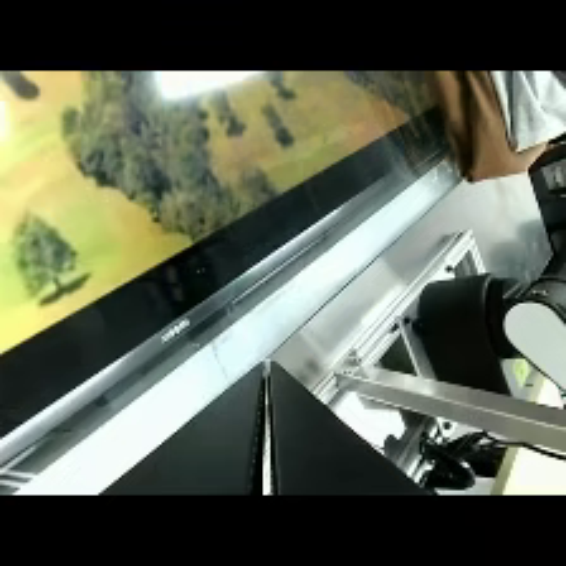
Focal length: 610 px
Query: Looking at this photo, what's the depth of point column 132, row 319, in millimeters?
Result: about 414 mm
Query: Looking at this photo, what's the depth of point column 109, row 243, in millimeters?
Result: about 408 mm
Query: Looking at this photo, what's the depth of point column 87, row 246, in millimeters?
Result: about 394 mm
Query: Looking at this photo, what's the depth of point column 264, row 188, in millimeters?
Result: about 536 mm
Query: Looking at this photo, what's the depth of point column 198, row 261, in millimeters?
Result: about 466 mm
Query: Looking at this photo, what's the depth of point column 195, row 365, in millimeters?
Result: about 427 mm
